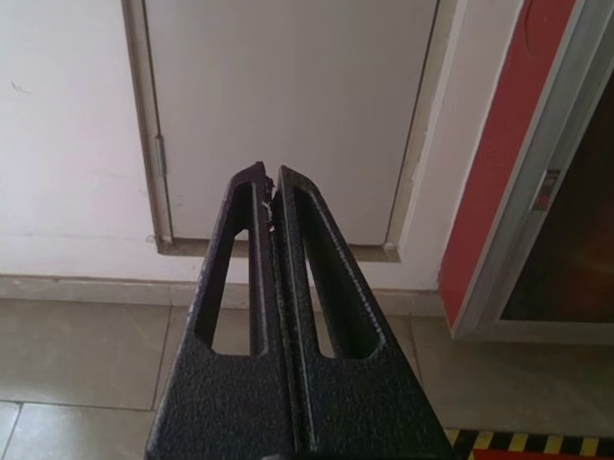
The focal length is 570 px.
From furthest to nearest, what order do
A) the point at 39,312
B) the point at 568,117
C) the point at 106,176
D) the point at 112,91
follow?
the point at 39,312 → the point at 106,176 → the point at 112,91 → the point at 568,117

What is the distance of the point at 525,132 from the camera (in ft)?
3.08

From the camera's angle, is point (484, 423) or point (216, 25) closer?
point (216, 25)

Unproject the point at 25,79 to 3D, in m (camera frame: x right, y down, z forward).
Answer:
(-0.529, -0.284, 1.006)

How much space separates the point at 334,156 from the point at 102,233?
55.7cm

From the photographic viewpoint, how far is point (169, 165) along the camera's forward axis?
1193 mm

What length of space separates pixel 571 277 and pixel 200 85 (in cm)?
77.4

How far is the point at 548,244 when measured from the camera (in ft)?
3.55

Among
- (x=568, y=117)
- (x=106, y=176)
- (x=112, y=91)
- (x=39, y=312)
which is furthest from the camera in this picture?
(x=39, y=312)

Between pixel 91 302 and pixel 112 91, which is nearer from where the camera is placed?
pixel 112 91

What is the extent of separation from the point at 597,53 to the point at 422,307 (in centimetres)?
77.3

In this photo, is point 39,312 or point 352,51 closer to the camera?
point 352,51

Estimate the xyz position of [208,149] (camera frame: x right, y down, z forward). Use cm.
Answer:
(-20.5, -16.7, 117.1)

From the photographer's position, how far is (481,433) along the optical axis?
4.198 feet

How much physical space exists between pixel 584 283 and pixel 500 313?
157mm

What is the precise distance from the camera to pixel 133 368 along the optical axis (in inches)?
51.45

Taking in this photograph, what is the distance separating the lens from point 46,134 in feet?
3.58

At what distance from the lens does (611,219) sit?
3.427ft

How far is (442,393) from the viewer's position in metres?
1.34

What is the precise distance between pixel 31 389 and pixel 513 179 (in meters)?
1.09

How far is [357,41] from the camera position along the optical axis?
1024 mm

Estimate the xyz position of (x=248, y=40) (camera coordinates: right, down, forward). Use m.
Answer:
(-0.106, -0.338, 1.011)

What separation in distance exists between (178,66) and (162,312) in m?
0.66
